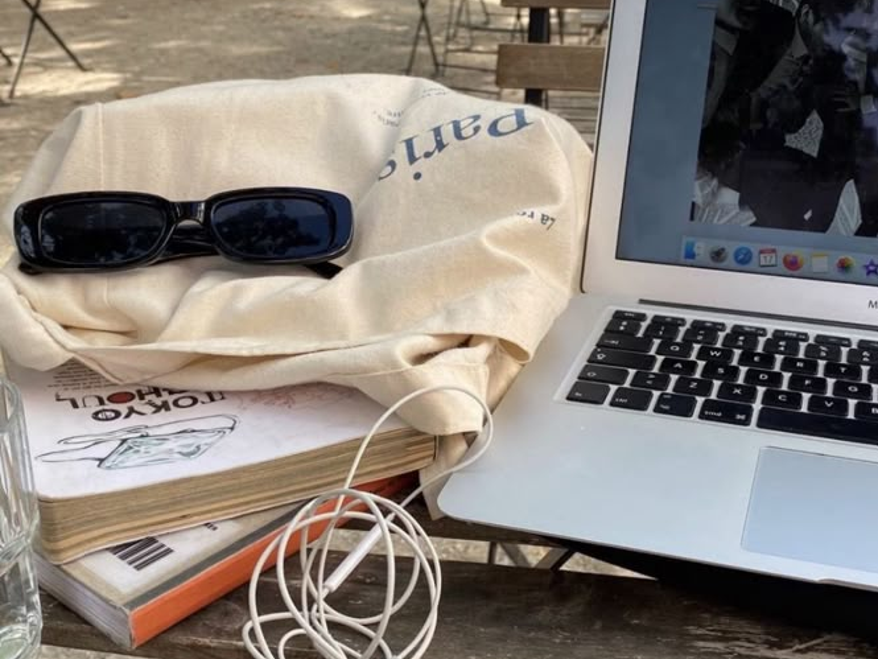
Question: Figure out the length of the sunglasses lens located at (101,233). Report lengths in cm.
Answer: 5.5 cm

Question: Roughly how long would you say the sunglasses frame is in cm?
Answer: 15.0 cm

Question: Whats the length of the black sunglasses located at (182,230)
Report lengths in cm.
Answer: 15.0 cm

